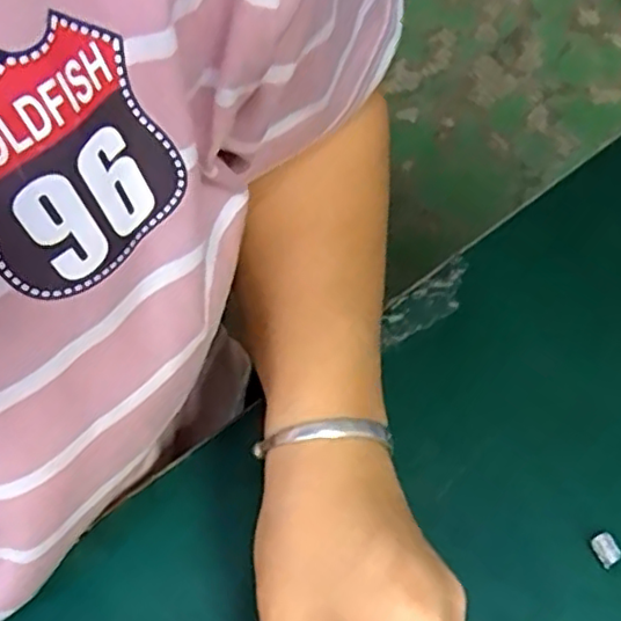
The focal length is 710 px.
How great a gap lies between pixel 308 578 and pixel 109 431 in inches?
3.27

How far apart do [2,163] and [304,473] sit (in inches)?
5.51

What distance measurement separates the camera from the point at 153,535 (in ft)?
1.034

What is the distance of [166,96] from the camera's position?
0.618 ft

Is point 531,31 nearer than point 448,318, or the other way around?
point 448,318

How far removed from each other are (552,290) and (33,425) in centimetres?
27.9

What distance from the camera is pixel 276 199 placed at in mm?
290

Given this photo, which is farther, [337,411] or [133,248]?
[337,411]

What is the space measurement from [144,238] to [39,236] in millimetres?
32

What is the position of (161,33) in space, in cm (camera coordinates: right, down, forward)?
(-3.6, -6.6, 17.7)

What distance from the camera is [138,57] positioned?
0.180 m

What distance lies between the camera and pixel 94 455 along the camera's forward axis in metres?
0.229

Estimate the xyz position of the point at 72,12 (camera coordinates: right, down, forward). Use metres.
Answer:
(-0.054, -0.067, 0.167)

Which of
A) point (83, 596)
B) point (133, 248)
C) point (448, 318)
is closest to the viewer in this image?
point (133, 248)

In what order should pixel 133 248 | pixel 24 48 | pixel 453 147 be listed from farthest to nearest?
1. pixel 453 147
2. pixel 133 248
3. pixel 24 48

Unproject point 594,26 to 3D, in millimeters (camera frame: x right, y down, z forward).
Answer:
(579, -574, 1501)

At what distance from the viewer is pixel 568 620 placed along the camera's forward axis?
302 mm

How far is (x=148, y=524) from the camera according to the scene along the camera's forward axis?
1.041ft

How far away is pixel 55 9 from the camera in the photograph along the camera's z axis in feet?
0.537

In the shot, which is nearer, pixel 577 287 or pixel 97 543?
pixel 97 543

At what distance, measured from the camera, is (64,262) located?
19.1cm

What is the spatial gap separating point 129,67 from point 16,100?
0.030 meters

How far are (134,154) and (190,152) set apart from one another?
0.049ft
